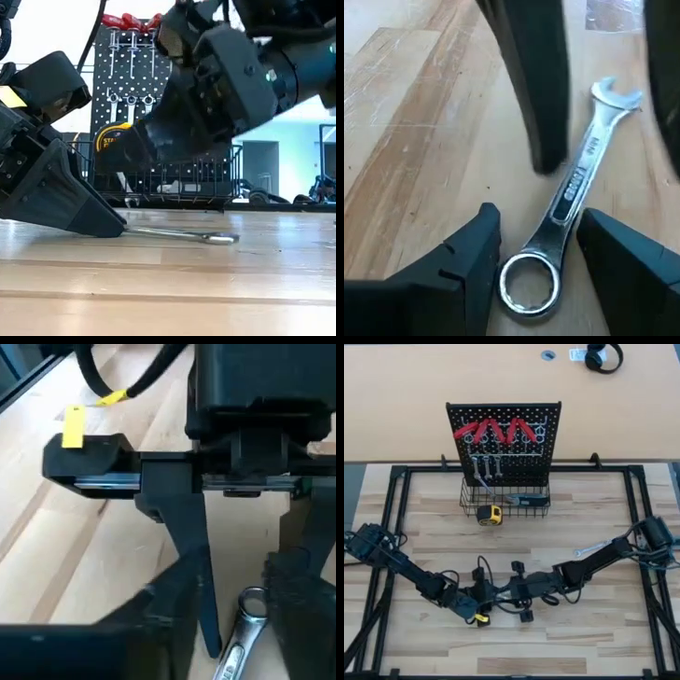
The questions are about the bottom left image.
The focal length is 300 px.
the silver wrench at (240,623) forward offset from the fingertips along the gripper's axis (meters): 0.025
